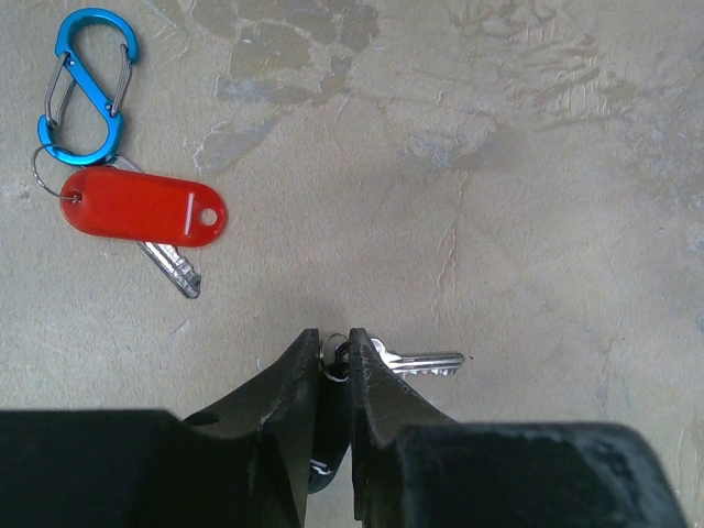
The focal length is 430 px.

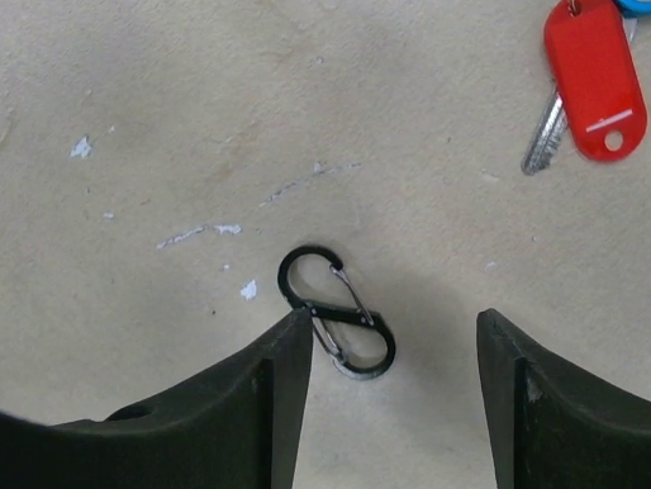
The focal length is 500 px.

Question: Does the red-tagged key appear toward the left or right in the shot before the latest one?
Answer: left

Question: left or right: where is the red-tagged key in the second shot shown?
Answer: right

